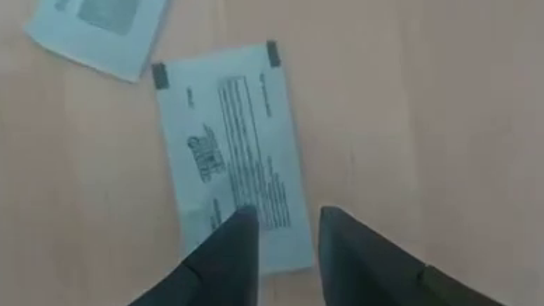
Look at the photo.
Measured from the camera, the farther of the flat packet near x=247, y=194 and the spot at x=359, y=230 is the flat packet near x=247, y=194.
The flat packet near x=247, y=194 and the spot at x=359, y=230 sit about 4 centimeters from each other.
Going straight from the spot at x=65, y=251 to the spot at x=237, y=156 covers 5 centimeters.
The depth at the spot at x=237, y=156 is 12 centimeters.
In this image, the depth of the spot at x=351, y=202 is roughly 13 centimeters.
